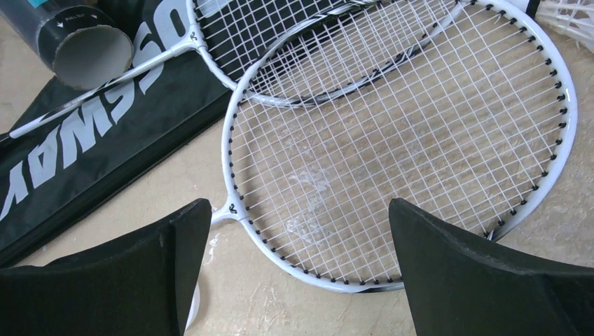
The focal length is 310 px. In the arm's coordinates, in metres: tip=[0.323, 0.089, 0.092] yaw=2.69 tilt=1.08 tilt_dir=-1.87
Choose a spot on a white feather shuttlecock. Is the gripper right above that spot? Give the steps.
White feather shuttlecock: pixel (562, 14)
Where the gripper would land: (331, 210)
Gap right in the picture ≈ 0.156 m
Gap up in the picture ≈ 0.125 m
Picture right, in the arm's axes = (cos(yaw), sin(yaw)) = (cos(2.69), sin(2.69)) = (-0.900, 0.436)
Picture up, in the arm's axes = (-sin(yaw), cos(yaw)) = (-0.436, -0.900)
Move = gap right * picture right + gap up * picture up = 0.156 * (-0.900, 0.436) + 0.125 * (-0.436, -0.900) = (-0.195, -0.044) m
New position = tip + move = (0.323, 0.089) + (-0.195, -0.044) = (0.128, 0.045) m
Length of the move = sqrt((-0.195)^2 + (-0.044)^2) = 0.200 m
Lined up (within 0.02 m)? 0.200 >= 0.02, so no
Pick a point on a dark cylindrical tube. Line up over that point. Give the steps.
Dark cylindrical tube: pixel (68, 31)
Where the gripper would land: (331, 210)
Gap right in the picture ≈ -0.187 m
Gap up in the picture ≈ 0.135 m
Picture right, in the arm's axes = (cos(yaw), sin(yaw)) = (cos(2.69), sin(2.69)) = (-0.900, 0.436)
Picture up, in the arm's axes = (-sin(yaw), cos(yaw)) = (-0.436, -0.900)
Move = gap right * picture right + gap up * picture up = -0.187 * (-0.900, 0.436) + 0.135 * (-0.436, -0.900) = (0.109, -0.203) m
New position = tip + move = (0.323, 0.089) + (0.109, -0.203) = (0.432, -0.114) m
Length of the move = sqrt(0.109^2 + (-0.203)^2) = 0.230 m
Already lined up (within 0.02 m)? 0.230 >= 0.02, so no
